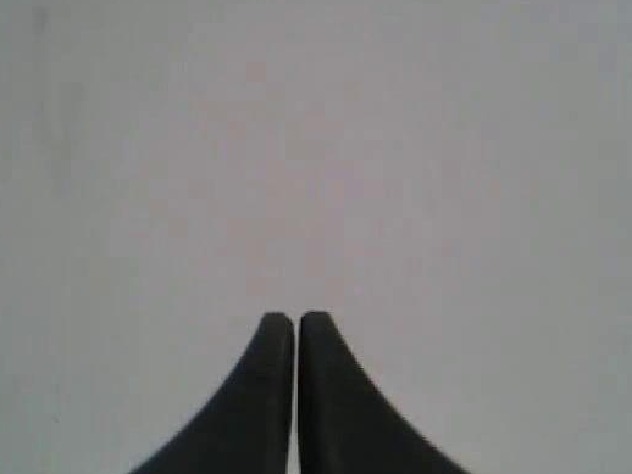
the surface at <226, 400> z-depth (inches) ... 3.3
the surface at <480, 66> z-depth (inches) ... 15.3
the surface at <323, 413> z-depth (inches) ... 3.2
the surface at <487, 91> z-depth (inches) ... 15.3
